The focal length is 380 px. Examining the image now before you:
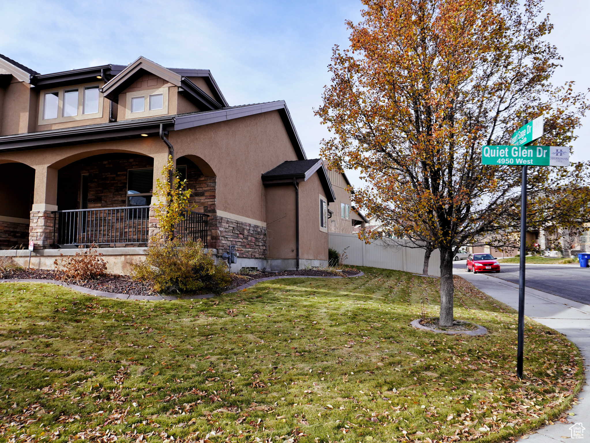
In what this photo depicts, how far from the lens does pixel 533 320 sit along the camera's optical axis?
9039mm

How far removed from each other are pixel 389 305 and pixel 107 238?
974 centimetres

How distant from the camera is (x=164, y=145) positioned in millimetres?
10211

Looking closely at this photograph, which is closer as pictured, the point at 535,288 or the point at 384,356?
the point at 384,356

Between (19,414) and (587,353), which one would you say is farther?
(587,353)

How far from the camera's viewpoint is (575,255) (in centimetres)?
4212

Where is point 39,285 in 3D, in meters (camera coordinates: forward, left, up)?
(8.79, 5.99, -1.50)

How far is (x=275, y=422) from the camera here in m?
3.79

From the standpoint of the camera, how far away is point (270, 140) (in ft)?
54.5

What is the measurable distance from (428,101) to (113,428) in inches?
265

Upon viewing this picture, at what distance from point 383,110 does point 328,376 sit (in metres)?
4.99

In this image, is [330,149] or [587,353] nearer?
[587,353]

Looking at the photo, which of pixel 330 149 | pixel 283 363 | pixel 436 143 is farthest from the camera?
pixel 330 149

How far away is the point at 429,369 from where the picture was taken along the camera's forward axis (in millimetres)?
5230

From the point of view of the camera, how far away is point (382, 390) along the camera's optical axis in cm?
454

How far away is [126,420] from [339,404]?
88.2 inches

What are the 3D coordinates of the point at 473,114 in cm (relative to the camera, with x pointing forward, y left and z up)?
(711, -339, 202)

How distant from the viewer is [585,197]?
5.98 meters

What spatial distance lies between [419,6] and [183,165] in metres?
8.77

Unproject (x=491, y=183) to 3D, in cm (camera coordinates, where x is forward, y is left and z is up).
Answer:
(641, -335, 65)

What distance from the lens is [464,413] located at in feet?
13.1

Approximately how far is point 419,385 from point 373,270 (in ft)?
50.1

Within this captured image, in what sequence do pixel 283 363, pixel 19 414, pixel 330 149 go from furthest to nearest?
pixel 330 149 → pixel 283 363 → pixel 19 414
